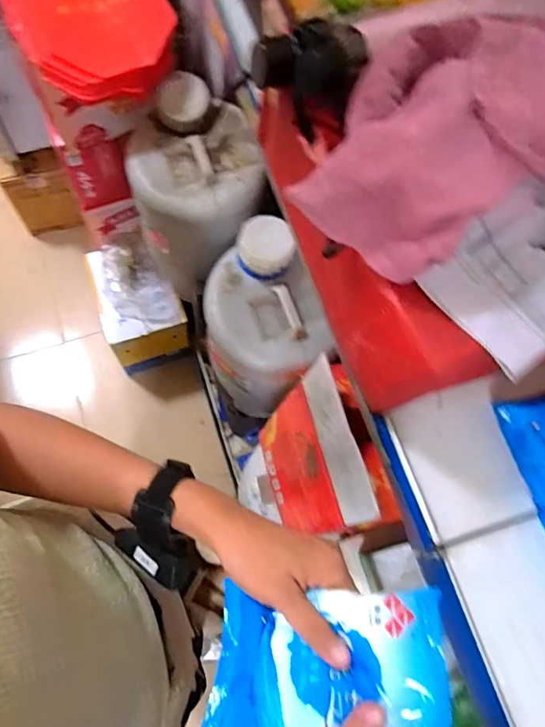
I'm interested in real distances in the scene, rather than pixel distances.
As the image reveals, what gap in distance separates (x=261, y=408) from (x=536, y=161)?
72.8 centimetres

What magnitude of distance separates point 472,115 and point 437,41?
81 mm

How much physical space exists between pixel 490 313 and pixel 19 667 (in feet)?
1.351

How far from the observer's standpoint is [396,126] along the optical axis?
1.136 ft

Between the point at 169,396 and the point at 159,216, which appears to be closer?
the point at 159,216

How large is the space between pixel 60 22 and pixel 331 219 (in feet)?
2.613

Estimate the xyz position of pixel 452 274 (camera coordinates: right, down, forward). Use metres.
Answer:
(0.146, -0.070, 0.414)

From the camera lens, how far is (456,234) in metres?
0.362

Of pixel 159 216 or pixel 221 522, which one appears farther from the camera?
pixel 159 216

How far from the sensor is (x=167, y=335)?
1.363 meters

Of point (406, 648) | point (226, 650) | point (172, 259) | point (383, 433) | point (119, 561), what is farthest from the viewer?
point (172, 259)

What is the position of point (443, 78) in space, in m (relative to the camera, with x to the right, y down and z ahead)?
(0.110, -0.187, 0.346)

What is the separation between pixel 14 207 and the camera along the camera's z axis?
5.070 ft

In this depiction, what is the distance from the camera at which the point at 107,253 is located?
4.291 ft

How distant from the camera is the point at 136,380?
153.9 cm

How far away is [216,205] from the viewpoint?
890 millimetres

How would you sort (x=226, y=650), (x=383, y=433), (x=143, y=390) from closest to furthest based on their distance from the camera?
(x=226, y=650) < (x=383, y=433) < (x=143, y=390)

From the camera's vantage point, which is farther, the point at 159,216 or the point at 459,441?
the point at 159,216

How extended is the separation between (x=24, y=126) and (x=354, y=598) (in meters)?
1.479

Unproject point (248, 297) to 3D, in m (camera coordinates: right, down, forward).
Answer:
(-0.047, -0.111, 0.830)

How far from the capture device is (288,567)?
1.027ft

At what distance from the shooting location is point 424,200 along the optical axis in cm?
35.4

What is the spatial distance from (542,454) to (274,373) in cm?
43.5
